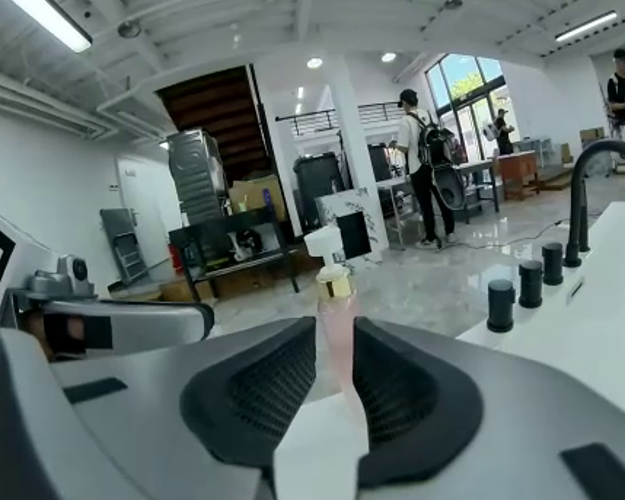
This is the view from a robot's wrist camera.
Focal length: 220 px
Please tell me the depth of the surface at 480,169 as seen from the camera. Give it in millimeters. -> 2307 mm.
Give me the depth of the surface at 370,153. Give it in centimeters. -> 250.2 cm.
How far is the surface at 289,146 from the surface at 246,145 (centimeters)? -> 107.3 cm.
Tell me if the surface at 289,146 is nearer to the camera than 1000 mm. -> No.
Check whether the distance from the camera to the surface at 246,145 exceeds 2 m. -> Yes.
